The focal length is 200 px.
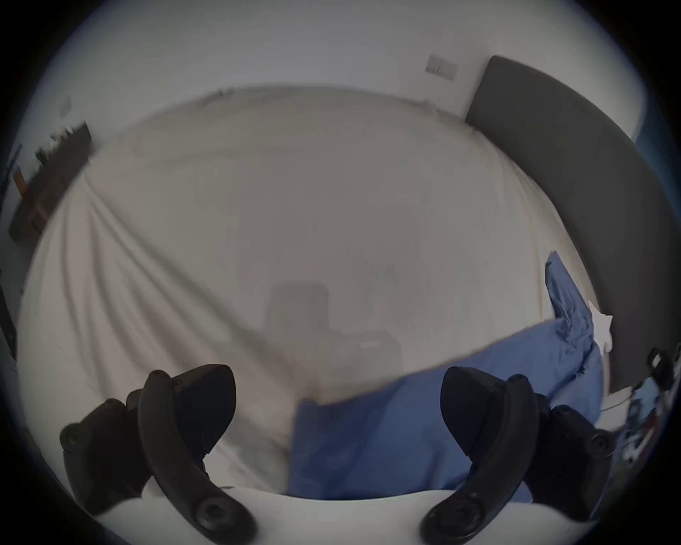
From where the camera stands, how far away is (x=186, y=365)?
12.9 cm

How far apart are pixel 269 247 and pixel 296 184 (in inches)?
4.36

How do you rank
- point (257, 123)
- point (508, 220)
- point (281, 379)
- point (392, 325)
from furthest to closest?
point (257, 123), point (508, 220), point (392, 325), point (281, 379)

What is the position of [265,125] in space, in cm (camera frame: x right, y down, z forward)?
(-17.2, -33.6, 35.9)

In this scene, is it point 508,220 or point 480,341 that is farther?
point 508,220

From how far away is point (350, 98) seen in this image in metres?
0.555

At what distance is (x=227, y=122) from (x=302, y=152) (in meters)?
0.303

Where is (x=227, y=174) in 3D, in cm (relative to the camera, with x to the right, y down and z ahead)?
(-17.5, -15.3, 25.5)

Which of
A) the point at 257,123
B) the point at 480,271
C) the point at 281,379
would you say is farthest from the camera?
the point at 257,123

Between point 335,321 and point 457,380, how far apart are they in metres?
0.113

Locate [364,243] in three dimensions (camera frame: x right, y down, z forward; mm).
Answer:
(26, -32, 217)

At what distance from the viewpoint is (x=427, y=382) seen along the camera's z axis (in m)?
0.151

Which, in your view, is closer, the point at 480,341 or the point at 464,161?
the point at 480,341

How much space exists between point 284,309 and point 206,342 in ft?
0.253

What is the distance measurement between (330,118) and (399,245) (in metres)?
0.411

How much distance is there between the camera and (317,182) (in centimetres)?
26.0

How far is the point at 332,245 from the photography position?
0.210 m

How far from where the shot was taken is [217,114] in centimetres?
41.5

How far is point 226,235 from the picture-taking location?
0.199 metres

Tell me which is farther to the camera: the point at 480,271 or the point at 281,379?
the point at 480,271

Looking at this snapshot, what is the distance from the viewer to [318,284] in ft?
0.609

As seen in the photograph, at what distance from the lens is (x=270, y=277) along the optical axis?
182 millimetres

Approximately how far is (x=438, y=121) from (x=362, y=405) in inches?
35.09
